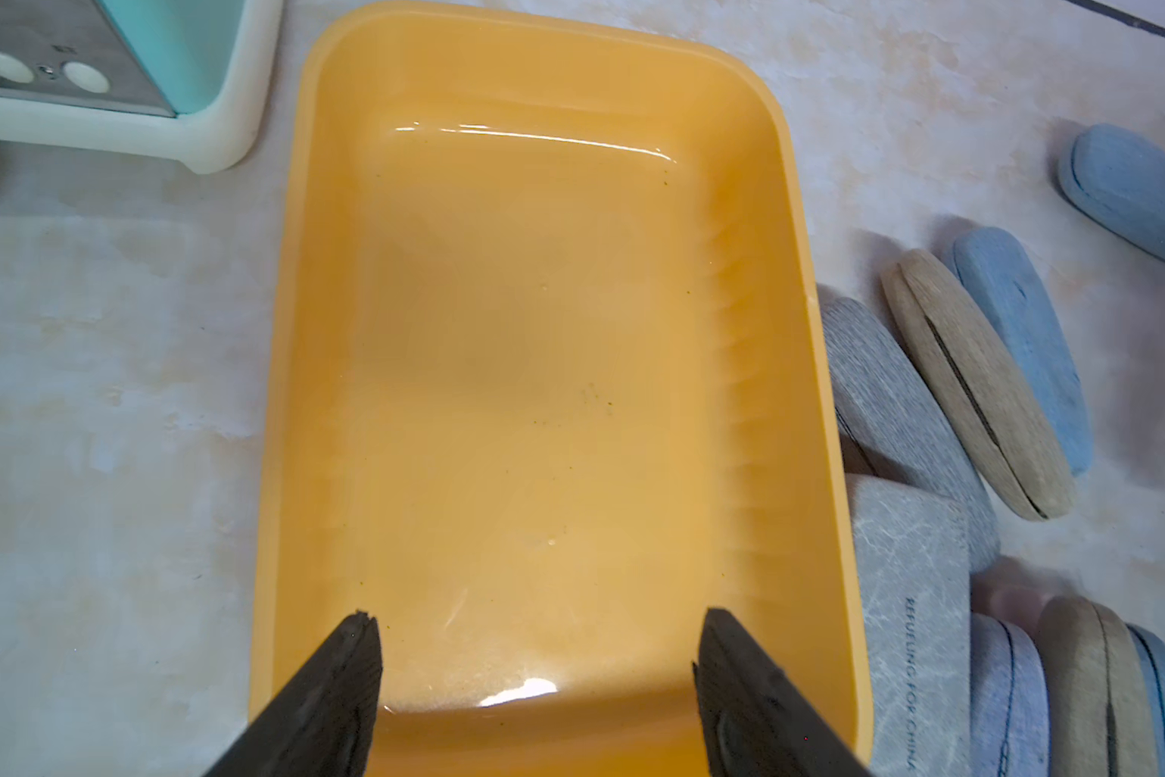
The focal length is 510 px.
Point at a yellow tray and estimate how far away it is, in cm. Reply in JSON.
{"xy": [552, 466], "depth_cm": 27.1}
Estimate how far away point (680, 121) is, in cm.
30.8
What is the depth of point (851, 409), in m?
0.283
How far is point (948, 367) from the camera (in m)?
0.296
